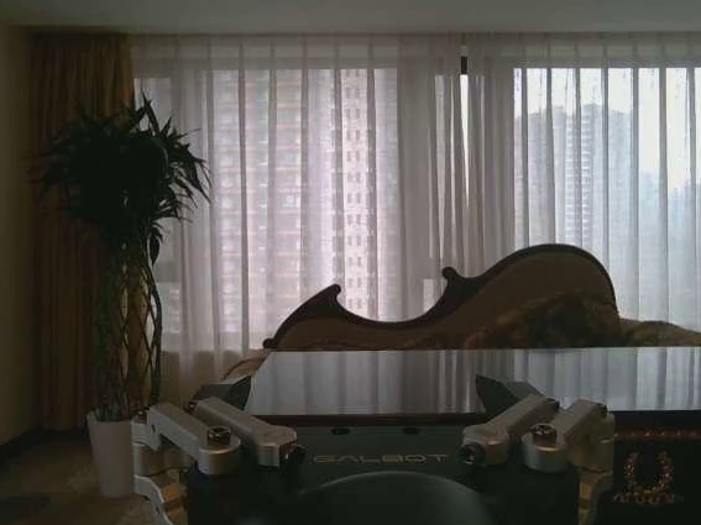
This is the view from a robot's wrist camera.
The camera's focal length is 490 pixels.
> the depth at the table seen at (362,397)? Round it. Answer in a sentence.
The camera is separated from the table seen at (362,397) by 0.7 m.
> the depth at the surface at (36,378)? Round it. Answer in a sentence.
The camera is separated from the surface at (36,378) by 2.7 m.
> the depth at the surface at (93,99)? Round it. Answer in a sentence.
The camera is separated from the surface at (93,99) by 2.7 m.
